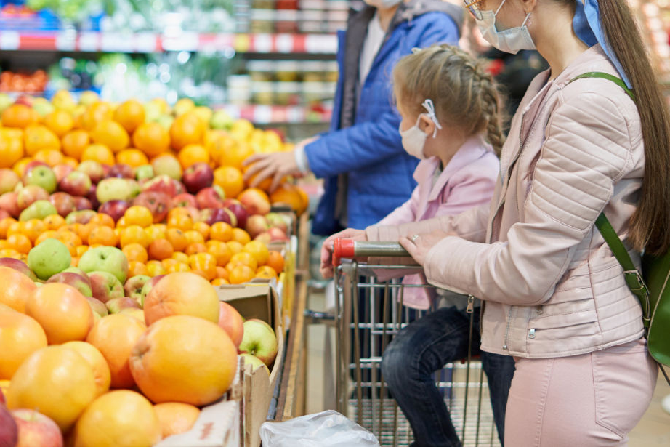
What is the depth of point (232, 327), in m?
1.55
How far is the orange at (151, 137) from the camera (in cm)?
302.9
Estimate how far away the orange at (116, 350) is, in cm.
133.9
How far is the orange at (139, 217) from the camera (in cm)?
243.6
